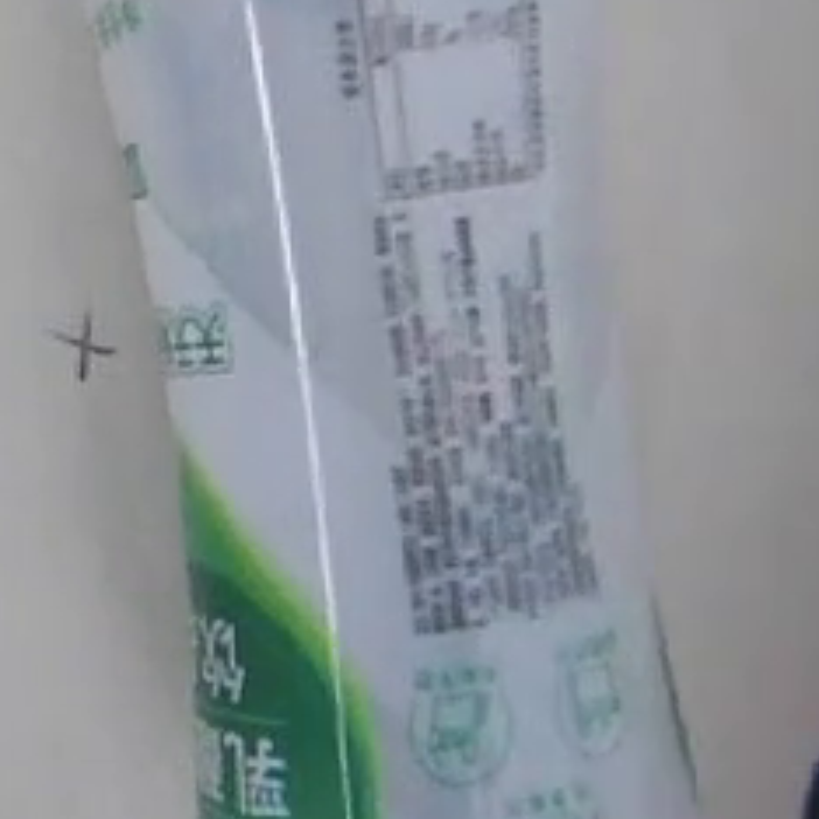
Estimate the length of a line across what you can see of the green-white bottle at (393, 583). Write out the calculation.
Real size ≈ 5.3 cm
Opposite edges: (190, 611), (641, 550)
Size in pixels = sqrt((641 - 190)^2 + (611 - 550)^2) = 455 px
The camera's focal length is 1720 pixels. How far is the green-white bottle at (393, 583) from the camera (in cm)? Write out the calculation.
Distance from the camera = focal length * real size / size in pixels = 1720 * 5.3 / 455 = 20.0 cm
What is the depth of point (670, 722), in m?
0.203
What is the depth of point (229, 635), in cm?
19.8
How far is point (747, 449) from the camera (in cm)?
27.0
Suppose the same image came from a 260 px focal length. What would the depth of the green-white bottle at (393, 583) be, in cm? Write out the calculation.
Distance from the camera = focal length * real size / size in pixels = 260 * 5.3 / 455 = 3.0 cm
